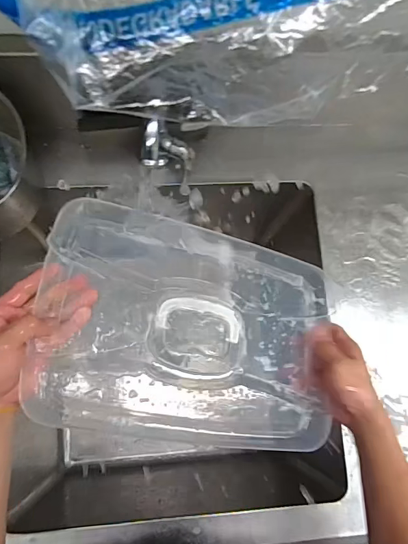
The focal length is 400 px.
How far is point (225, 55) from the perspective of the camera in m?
0.178

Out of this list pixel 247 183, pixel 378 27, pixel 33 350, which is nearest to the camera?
pixel 378 27

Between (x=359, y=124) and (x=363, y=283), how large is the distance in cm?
27.6

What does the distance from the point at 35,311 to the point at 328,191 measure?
19.68 inches

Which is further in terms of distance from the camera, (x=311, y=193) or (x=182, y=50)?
(x=311, y=193)

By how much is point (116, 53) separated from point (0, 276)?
529 mm

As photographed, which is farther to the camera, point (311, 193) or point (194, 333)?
point (311, 193)

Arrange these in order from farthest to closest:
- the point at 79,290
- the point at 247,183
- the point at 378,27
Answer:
1. the point at 247,183
2. the point at 79,290
3. the point at 378,27

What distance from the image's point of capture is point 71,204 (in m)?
0.474

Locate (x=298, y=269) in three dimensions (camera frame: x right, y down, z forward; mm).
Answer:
(143, -1, 620)

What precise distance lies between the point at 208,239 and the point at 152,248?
3.18 inches

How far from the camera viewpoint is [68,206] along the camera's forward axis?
472 millimetres

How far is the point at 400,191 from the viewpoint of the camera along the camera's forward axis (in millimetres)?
728

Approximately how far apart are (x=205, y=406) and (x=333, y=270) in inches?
12.51

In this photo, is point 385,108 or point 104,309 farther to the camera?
point 385,108

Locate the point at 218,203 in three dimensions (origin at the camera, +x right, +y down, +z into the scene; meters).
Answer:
(0.023, -0.108, 0.668)

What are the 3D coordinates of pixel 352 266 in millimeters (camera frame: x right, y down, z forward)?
(241, -6, 664)

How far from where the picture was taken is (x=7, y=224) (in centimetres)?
61.0

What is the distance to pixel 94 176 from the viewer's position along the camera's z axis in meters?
0.689

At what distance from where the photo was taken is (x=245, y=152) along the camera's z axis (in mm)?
698

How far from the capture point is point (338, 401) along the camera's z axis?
20.32 inches

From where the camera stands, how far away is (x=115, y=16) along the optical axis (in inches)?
6.53

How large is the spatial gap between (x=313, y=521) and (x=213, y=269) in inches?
15.99
